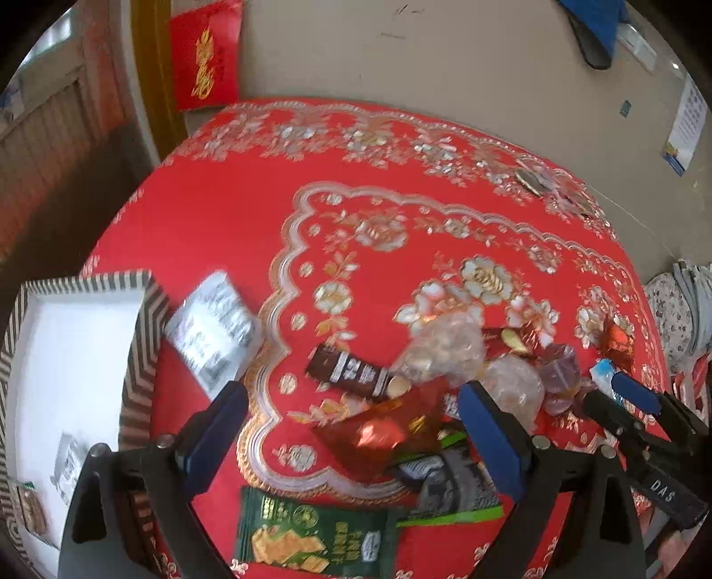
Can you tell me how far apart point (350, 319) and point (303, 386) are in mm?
58

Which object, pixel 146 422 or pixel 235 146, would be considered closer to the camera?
pixel 146 422

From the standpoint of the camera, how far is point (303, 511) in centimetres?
11.9

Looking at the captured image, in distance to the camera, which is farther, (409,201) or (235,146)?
(235,146)

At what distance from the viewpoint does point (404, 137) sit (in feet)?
1.156

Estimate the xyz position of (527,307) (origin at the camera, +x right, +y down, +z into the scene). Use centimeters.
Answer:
(16.5, 0.1, 22.0)

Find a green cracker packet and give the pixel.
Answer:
(312,530)

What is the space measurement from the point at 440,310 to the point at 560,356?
102mm

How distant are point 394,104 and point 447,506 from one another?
599 mm

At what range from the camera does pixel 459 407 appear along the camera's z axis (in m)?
0.107

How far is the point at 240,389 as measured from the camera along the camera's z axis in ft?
0.336

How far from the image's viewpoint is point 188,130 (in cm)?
47.1

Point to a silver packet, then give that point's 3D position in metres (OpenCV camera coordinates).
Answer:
(214, 330), at (-0.085, 0.015, 0.154)

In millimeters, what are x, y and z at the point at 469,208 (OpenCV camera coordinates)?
(135, -113, 280)

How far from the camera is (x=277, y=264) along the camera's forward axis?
20.8 cm

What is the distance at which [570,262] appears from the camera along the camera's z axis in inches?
10.59

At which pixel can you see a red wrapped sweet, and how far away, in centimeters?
(378,437), 11.9 centimeters

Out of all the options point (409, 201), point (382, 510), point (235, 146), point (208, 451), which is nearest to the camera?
point (208, 451)

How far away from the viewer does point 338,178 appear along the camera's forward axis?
273 millimetres

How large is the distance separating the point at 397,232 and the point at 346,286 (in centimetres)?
7.8

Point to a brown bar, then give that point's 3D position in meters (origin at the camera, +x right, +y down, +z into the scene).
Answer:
[352, 372], at (0.000, 0.040, 0.163)

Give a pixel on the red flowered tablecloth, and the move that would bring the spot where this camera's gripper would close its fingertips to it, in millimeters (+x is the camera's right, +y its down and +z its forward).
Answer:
(214, 214), offset (-133, -124, 99)
